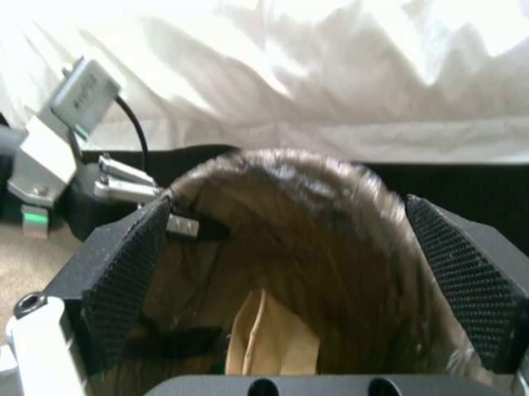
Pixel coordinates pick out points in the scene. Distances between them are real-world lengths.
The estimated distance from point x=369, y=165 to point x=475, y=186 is 11.6 cm.
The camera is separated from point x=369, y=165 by 33.3 cm.
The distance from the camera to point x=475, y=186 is 30.5 cm.
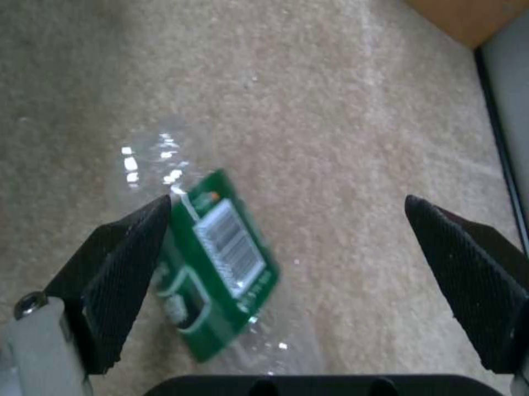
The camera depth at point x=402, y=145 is 31.7 cm.
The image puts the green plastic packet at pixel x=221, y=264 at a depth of 15.1 cm.
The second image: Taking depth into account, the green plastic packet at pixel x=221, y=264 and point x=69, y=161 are 11.0 cm apart.
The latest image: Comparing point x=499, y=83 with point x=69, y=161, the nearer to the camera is point x=69, y=161.
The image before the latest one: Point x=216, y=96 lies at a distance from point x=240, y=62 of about 5.0 cm.
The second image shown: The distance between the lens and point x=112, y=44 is 19.8 cm.
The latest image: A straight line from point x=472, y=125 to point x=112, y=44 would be 46.8 cm long.
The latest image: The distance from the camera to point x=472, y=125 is 39.6 cm.
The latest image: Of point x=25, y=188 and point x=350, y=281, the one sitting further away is point x=350, y=281.
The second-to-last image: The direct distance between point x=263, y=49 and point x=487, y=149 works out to 25.3 cm.
